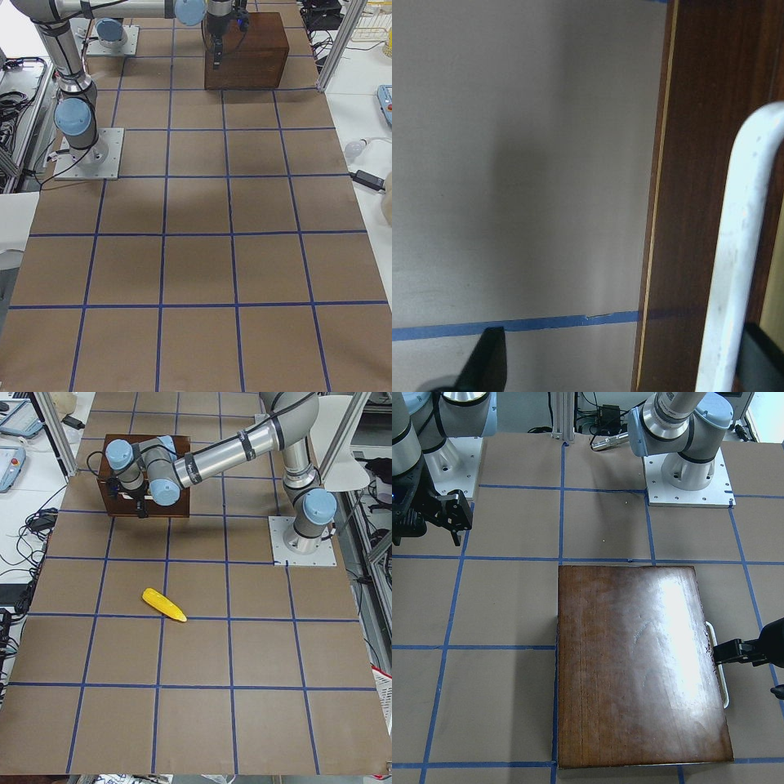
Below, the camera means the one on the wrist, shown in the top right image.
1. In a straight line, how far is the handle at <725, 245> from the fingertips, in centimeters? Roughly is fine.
Something like 6 centimeters.
